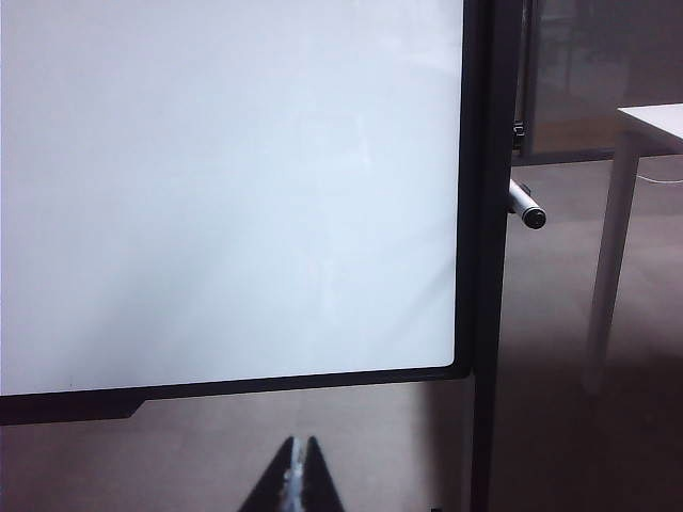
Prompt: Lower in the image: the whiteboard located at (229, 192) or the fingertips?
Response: The fingertips.

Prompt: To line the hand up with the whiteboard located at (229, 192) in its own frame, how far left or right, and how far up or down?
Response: Left 94 mm and down 84 mm.

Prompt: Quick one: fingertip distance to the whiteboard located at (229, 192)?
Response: Roughly 328 mm.

